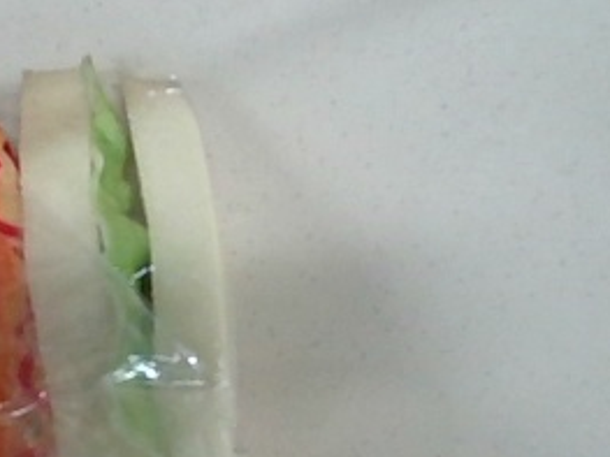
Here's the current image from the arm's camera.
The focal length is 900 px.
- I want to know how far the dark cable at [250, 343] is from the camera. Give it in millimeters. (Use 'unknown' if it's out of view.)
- unknown
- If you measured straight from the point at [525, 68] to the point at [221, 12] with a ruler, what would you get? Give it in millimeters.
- about 54 mm
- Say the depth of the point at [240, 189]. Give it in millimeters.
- about 167 mm
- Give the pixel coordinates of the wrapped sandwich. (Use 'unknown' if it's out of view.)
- [68, 455]
